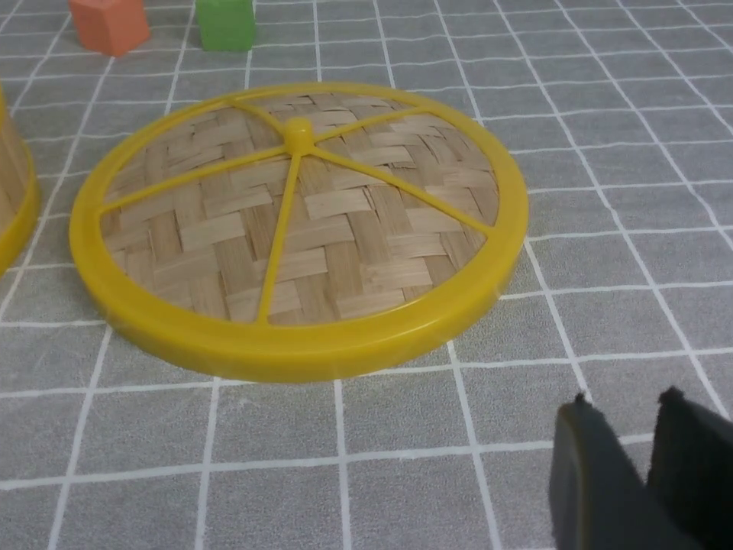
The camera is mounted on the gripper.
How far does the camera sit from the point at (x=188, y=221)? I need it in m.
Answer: Looks like 0.312 m.
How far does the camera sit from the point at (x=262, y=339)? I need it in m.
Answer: Looks like 0.270 m.
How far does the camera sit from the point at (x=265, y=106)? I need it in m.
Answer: Looks like 0.388 m.
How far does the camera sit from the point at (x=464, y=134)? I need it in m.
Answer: Looks like 0.378 m.
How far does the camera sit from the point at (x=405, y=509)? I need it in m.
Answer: Looks like 0.233 m.
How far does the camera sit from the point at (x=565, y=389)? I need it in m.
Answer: Looks like 0.270 m.
